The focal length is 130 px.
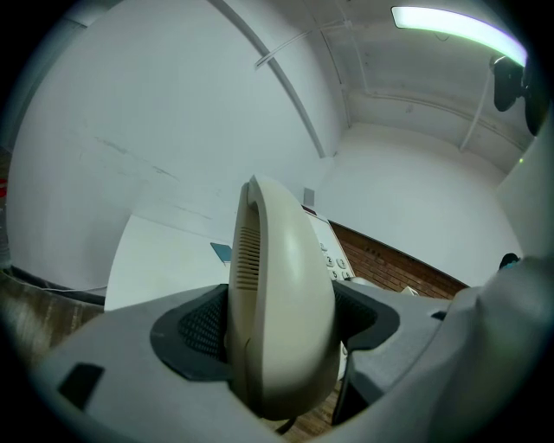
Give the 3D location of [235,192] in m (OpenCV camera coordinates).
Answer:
(-0.321, -0.212, 0.956)

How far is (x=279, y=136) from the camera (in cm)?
103.3

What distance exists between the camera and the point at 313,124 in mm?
1178

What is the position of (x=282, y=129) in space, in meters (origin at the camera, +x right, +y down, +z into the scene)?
(0.040, -0.813, 1.028)

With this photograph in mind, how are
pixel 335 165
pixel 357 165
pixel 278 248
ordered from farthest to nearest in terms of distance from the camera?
pixel 335 165 > pixel 357 165 > pixel 278 248

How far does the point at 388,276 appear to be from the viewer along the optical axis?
1.09m

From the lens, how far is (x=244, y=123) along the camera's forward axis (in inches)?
30.92

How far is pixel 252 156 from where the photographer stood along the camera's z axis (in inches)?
36.89

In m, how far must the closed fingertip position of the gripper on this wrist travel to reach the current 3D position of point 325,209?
1.52

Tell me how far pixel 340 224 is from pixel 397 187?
817 mm

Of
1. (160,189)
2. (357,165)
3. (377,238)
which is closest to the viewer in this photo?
(160,189)

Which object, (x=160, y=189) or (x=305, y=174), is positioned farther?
(x=305, y=174)

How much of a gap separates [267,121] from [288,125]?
249 mm

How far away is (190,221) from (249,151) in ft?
2.14

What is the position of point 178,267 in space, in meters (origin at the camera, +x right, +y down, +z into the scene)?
(-0.422, 0.203, 0.460)

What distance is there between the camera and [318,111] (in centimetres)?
115.3

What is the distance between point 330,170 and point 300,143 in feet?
1.82

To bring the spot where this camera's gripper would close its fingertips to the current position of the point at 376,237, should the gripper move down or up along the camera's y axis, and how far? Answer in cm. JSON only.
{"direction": "down", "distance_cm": 12.7}

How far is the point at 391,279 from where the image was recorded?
3.496ft

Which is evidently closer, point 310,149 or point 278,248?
point 278,248

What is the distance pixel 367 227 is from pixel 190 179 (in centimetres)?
162.3

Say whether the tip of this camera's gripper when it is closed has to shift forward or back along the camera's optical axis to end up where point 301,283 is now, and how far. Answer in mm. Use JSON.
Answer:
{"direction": "back", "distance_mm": 50}

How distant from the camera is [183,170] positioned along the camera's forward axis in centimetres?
64.5

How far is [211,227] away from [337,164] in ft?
5.51

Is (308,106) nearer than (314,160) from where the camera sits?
Yes

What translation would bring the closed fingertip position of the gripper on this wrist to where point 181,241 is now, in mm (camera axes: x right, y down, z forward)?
(-557, 69, 528)

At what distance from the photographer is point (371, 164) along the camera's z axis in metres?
1.38
